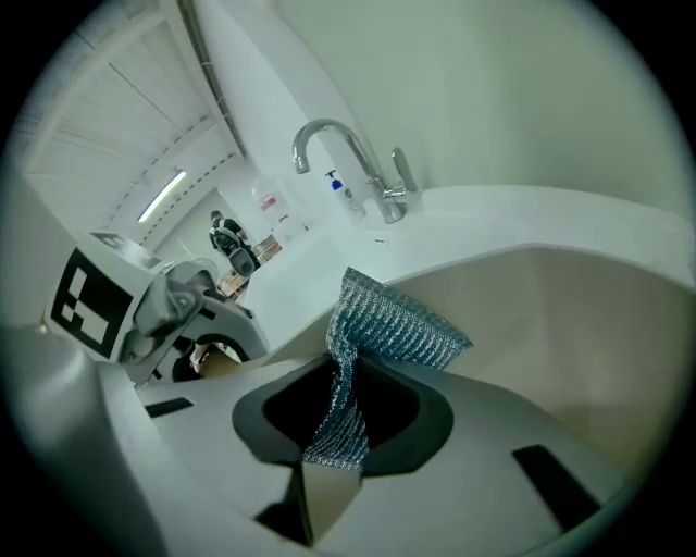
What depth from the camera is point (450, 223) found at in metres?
0.252

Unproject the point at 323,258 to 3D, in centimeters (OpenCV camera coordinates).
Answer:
(-8.6, -5.5, 60.6)

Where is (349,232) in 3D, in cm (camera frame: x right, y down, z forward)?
(0.9, -12.6, 49.5)

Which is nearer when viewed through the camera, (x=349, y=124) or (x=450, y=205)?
(x=450, y=205)

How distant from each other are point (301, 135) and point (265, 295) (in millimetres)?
461

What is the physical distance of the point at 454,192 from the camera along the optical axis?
253 mm

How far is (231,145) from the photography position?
2375 mm

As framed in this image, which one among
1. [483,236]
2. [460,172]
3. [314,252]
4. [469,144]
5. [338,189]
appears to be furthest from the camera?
[314,252]

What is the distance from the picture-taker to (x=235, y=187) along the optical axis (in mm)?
3150

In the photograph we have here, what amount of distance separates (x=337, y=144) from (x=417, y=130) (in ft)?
0.901

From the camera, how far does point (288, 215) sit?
1578 millimetres

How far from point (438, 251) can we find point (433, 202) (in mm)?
123

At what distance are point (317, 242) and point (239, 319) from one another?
508 mm

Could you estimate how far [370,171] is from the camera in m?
0.312

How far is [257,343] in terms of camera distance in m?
0.123

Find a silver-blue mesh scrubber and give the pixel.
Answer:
(397, 326)

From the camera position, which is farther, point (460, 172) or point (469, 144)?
point (460, 172)

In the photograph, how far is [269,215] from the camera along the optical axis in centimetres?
152.7
